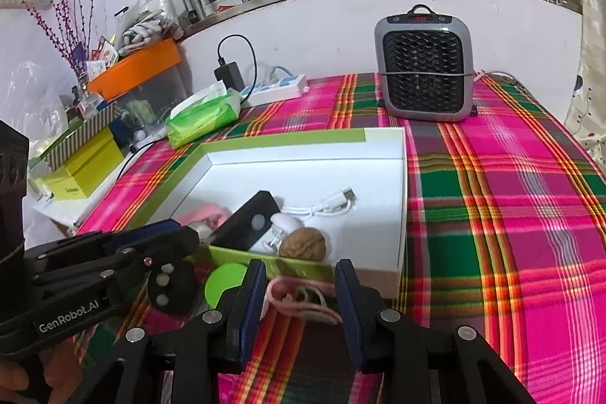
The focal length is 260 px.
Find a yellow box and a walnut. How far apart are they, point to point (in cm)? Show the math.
Yellow box: at (87, 168), depth ≈ 41.6 cm
Walnut: at (305, 244), depth ≈ 16.4 cm
Gap in the image plane ≈ 46.4 cm
Depth gap = 41.6 - 16.4 = 25.2 cm
Distance = √(gap in the image plane² + depth gap²) = √(46.4² + 25.2²) = 52.8 cm
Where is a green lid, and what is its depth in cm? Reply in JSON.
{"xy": [225, 277], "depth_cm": 15.4}
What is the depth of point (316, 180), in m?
0.247
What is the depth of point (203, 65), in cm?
61.4
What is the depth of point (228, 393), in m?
0.122
